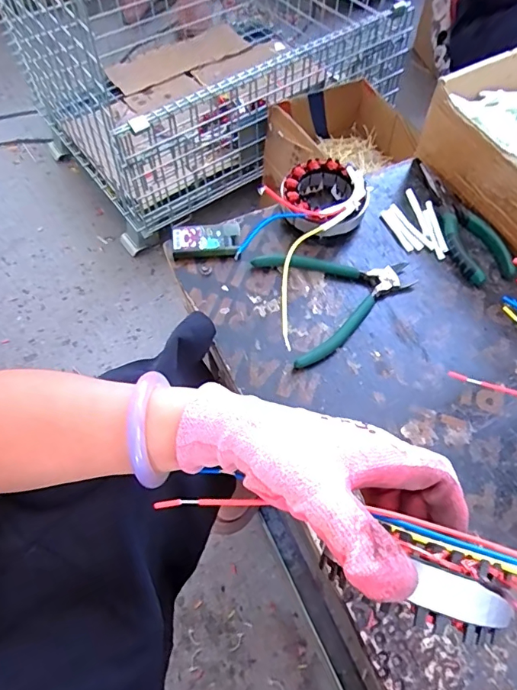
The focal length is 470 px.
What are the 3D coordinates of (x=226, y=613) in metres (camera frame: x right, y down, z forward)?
(-0.055, 0.458, 0.803)

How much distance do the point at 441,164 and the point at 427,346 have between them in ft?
0.73

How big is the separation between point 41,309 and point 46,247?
178mm

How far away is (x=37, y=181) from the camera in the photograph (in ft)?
4.37

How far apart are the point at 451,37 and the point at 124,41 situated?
0.95m

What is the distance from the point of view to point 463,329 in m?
0.43

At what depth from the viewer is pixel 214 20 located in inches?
57.21

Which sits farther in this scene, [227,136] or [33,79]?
[33,79]

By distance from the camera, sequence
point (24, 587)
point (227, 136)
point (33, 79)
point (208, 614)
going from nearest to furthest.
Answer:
1. point (24, 587)
2. point (208, 614)
3. point (227, 136)
4. point (33, 79)

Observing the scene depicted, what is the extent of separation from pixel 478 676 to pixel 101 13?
5.135ft

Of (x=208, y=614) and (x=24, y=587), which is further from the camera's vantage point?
(x=208, y=614)

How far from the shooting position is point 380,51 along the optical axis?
1.10 m

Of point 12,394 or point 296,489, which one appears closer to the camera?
point 296,489

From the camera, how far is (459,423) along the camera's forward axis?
386 millimetres

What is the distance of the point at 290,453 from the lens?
23.6 cm

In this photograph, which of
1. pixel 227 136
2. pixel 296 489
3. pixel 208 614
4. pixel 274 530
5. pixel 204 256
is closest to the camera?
pixel 296 489

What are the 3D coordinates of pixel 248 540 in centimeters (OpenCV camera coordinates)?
(-1.7, 35.4, 85.3)

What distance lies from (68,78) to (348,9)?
2.443 feet

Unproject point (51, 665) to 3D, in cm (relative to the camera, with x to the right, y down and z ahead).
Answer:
(-14.3, 22.1, 32.4)

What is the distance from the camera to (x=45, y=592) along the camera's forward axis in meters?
0.33

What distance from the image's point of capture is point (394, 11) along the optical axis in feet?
3.42

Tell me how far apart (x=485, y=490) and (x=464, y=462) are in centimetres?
2.4

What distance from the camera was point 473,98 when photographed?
1.615ft
